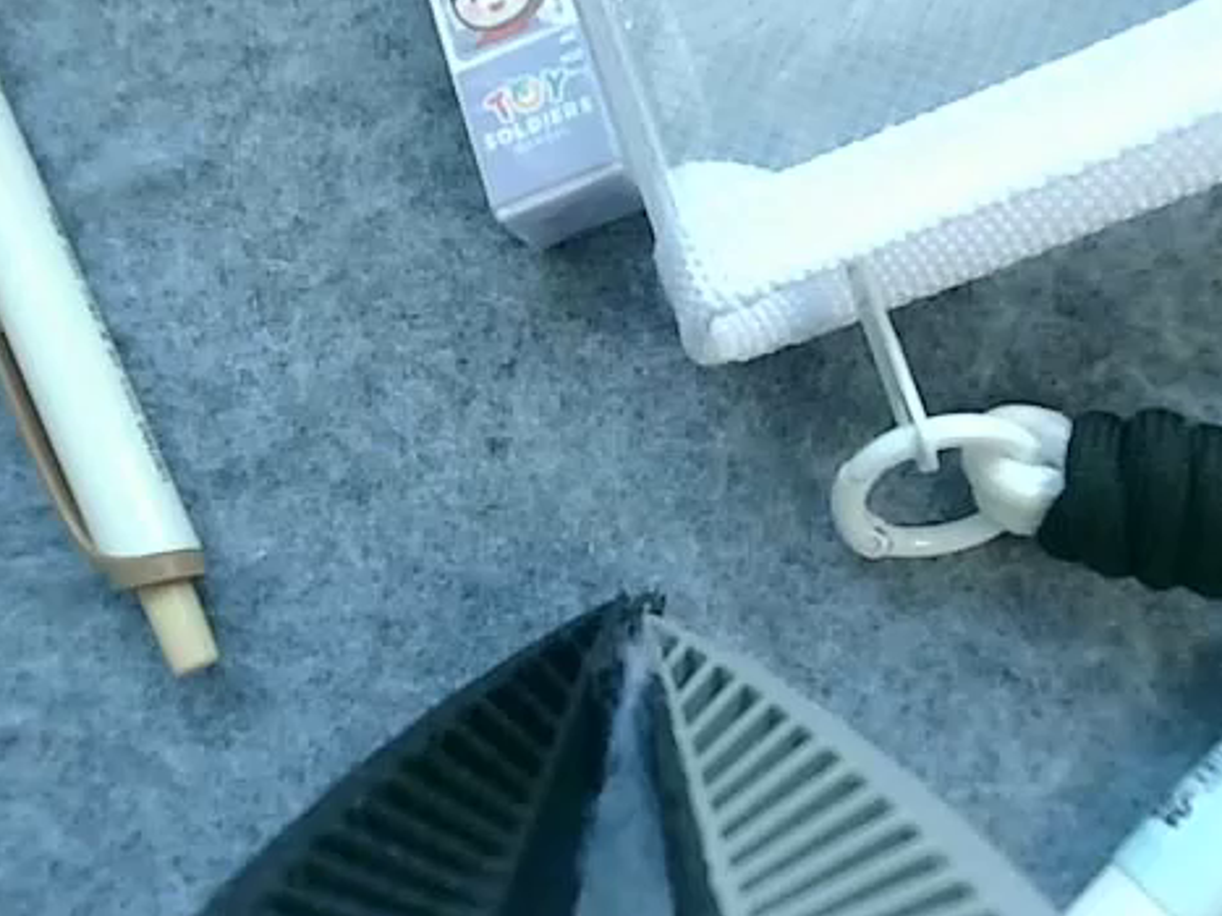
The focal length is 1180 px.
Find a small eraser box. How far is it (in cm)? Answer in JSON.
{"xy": [514, 43], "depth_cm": 13.1}
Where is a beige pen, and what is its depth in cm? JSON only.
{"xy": [24, 302], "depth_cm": 14.4}
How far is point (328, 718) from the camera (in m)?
0.14
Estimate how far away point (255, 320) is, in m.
0.15
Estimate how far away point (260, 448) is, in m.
0.15
